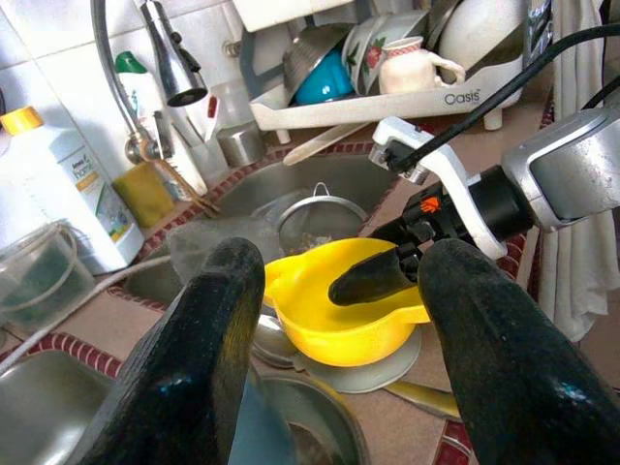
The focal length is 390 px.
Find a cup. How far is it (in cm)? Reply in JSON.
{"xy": [408, 72], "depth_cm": 57.9}
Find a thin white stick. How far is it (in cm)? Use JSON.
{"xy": [149, 263], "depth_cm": 54.7}
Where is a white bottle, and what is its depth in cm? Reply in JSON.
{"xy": [52, 174], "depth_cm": 46.7}
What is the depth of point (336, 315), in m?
0.302
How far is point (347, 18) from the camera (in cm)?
74.5
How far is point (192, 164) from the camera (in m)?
0.660
